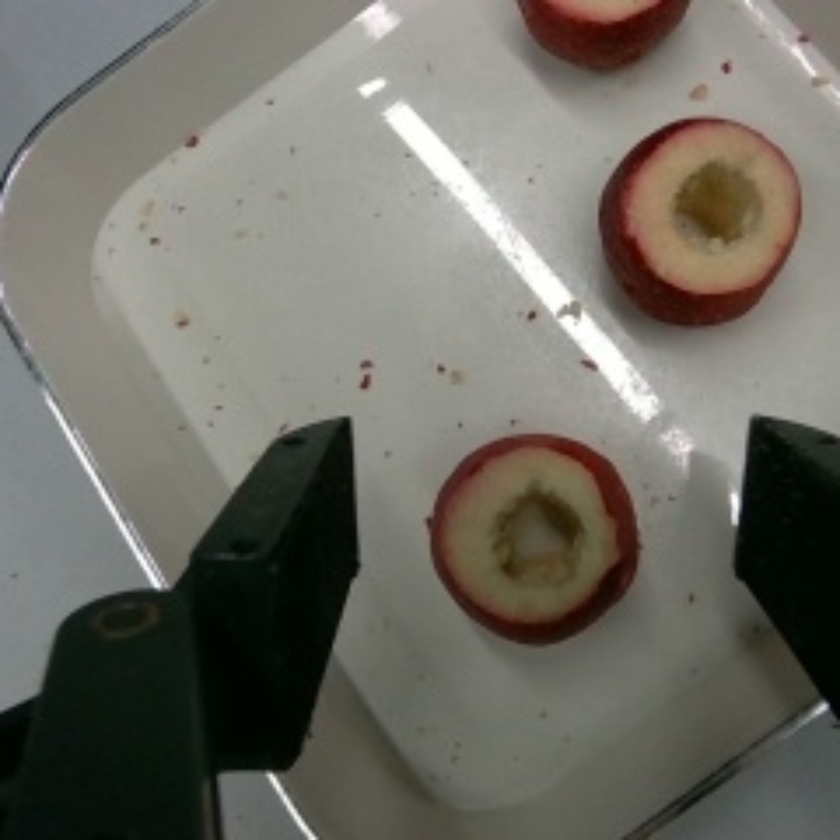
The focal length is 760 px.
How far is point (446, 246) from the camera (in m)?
0.136
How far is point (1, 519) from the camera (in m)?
0.143
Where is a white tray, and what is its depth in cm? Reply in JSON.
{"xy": [295, 218], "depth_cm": 14.1}
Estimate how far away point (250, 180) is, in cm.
14.4
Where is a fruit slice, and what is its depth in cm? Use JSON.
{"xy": [530, 516], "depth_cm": 11.2}
